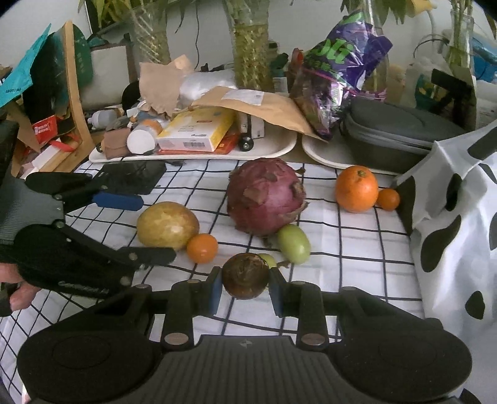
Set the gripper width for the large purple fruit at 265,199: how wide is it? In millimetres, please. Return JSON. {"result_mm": 75}
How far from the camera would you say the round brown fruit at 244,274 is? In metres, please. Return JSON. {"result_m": 0.139}
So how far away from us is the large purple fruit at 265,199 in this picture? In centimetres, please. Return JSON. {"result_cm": 19.7}
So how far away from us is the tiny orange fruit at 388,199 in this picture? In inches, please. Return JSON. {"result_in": 9.3}
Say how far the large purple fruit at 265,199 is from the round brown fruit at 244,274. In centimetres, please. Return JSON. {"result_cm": 7.8}
